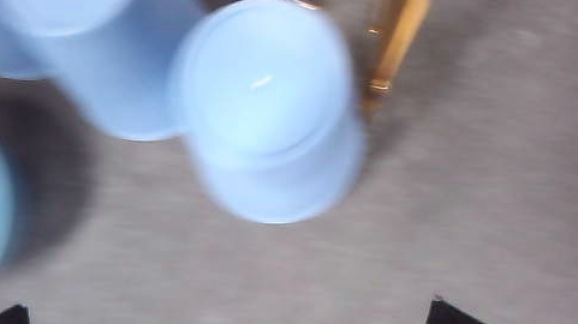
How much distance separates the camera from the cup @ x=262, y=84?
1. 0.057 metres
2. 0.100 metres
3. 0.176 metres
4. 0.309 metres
3

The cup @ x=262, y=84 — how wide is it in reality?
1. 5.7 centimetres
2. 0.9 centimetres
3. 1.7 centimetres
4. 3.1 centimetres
1

